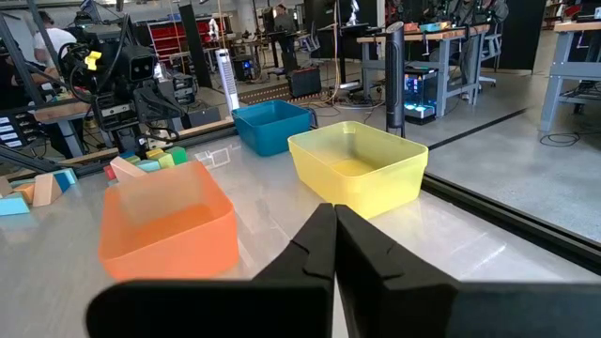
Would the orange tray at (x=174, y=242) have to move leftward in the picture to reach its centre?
No.
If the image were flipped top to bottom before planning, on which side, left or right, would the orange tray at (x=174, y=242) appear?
Left.
